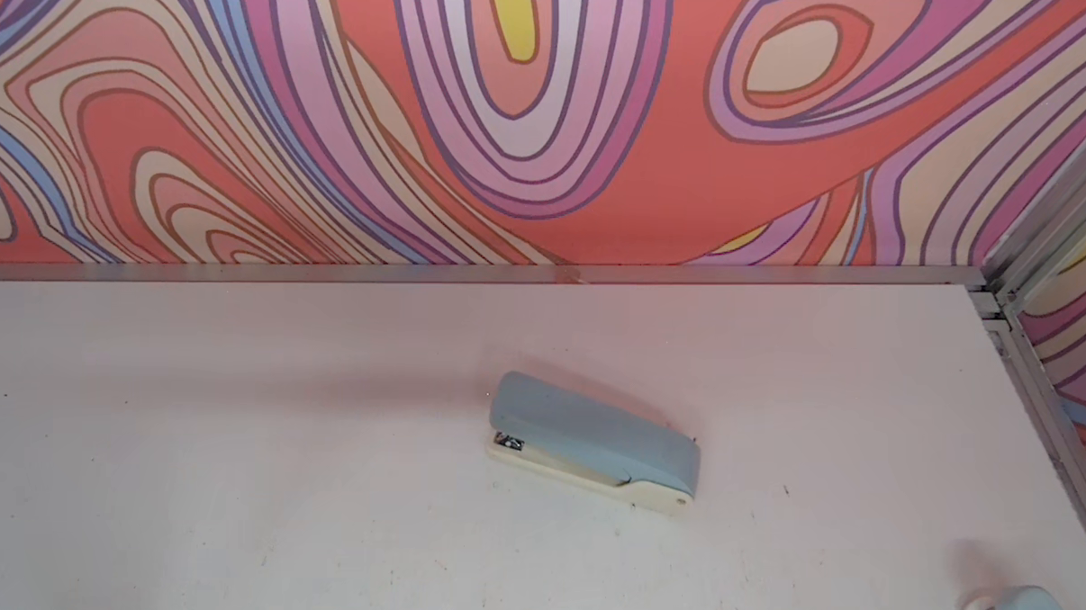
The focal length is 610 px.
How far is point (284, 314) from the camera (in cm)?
52.3
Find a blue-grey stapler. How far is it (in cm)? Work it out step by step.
Location: (563, 435)
Endpoints: (490, 410), (697, 478)
Size in pixels = sqrt((697 - 490)^2 + (478 - 410)^2) = 218 px
Real size ≈ 14.4 cm
Depth = focal length * real size / size in pixels = 610 * 14.4 / 218 = 40.3 cm
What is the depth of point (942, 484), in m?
0.44
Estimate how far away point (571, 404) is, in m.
0.41
